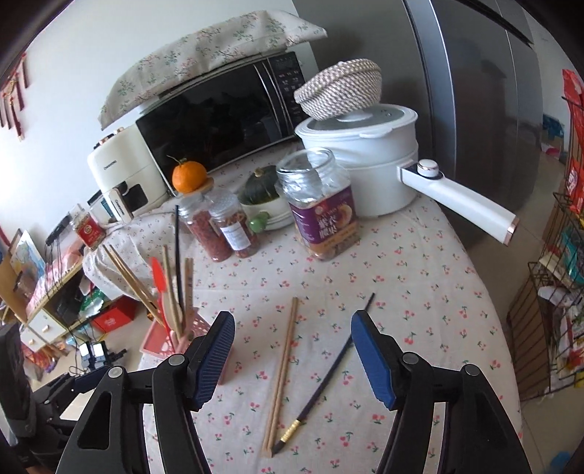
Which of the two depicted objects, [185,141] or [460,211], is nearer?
[460,211]

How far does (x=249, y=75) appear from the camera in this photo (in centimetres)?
45.3

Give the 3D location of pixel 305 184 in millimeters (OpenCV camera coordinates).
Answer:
(19, -72, 303)

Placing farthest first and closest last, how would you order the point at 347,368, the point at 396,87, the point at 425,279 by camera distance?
the point at 396,87, the point at 425,279, the point at 347,368

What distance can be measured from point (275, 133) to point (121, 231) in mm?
572

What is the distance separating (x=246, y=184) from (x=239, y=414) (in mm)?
425

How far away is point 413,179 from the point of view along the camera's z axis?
313 mm

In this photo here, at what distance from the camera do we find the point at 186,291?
229 mm

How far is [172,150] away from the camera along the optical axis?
503mm

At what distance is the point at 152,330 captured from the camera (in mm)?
239

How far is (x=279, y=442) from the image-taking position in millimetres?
174

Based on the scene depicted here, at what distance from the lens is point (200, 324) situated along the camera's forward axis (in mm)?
249

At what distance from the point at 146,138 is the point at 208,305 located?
449mm

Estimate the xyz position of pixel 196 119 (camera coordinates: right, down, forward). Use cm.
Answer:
(-23.8, -30.2, 48.0)

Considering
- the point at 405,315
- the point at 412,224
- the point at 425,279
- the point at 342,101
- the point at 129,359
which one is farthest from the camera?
the point at 129,359

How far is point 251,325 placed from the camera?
1.056ft

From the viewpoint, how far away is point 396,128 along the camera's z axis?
0.940 ft

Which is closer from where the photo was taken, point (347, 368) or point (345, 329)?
point (347, 368)

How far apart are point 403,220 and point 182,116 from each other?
55.9 cm

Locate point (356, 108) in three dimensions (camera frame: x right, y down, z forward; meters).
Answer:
(0.108, -0.221, 0.331)

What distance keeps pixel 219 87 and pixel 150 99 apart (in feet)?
0.57

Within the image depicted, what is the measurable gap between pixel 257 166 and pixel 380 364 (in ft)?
2.08

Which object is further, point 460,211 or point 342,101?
point 342,101
